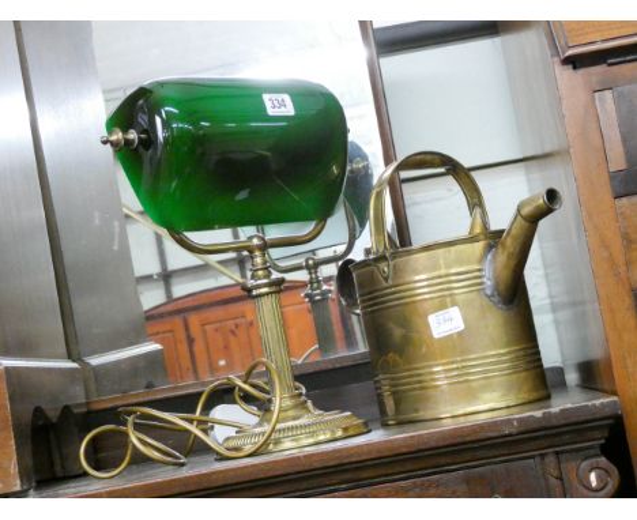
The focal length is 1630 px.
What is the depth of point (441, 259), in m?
1.71
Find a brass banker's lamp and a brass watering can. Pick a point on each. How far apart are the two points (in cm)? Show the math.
Brass banker's lamp: pixel (238, 188), depth ≈ 175.3 cm
Brass watering can: pixel (449, 308), depth ≈ 170.3 cm
Difference across the image ≈ 25.7 cm
Depth difference = 175.3 − 170.3 = 5.0 cm
Distance = √(difference across the image² + depth difference²) = √(25.7² + 5.0²) = 26.2 cm
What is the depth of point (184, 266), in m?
2.00
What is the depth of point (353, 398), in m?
1.98
